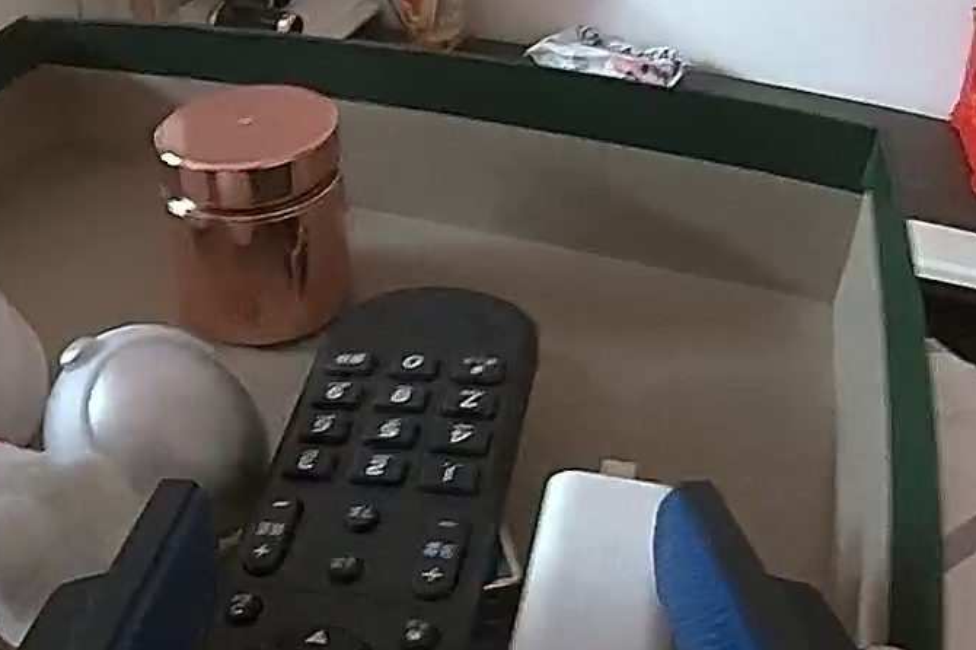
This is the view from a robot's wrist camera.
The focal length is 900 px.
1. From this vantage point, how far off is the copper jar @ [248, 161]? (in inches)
7.9 in
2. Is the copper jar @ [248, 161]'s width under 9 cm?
yes
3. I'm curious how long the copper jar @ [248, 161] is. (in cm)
6.5 cm
